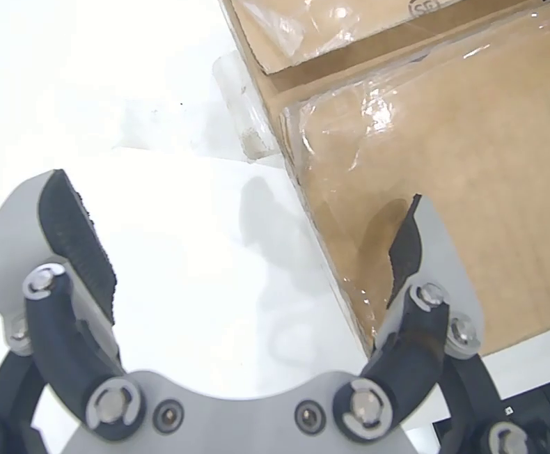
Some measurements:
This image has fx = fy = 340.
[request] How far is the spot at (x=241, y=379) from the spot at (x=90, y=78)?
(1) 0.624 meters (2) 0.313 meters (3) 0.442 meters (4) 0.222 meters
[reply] (2) 0.313 meters
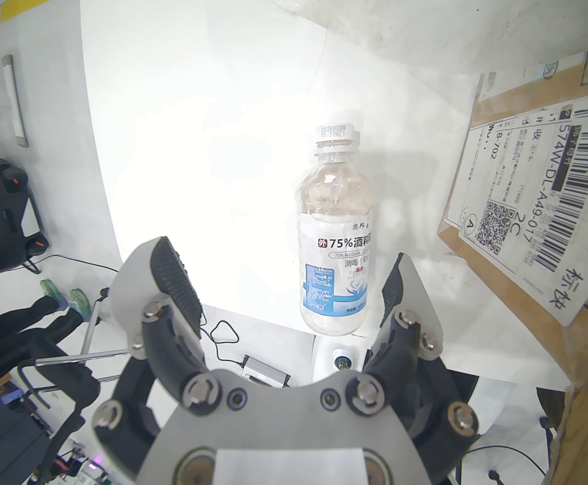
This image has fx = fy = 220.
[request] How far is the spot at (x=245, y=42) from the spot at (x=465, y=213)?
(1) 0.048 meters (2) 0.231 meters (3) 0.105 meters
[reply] (2) 0.231 meters
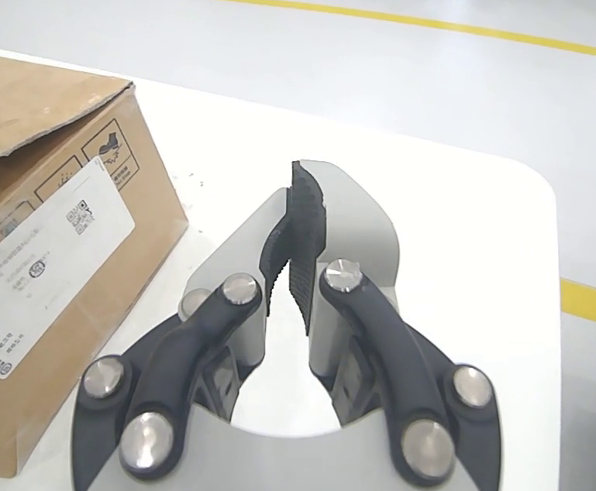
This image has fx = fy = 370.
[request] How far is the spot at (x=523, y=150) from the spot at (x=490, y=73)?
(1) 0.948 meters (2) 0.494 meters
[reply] (2) 0.494 meters
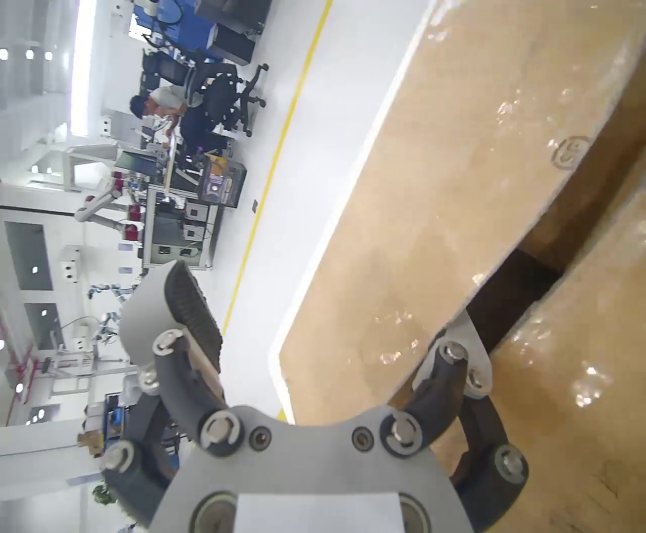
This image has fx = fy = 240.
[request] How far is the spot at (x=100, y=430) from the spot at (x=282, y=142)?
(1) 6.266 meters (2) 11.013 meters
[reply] (1) 6.266 meters
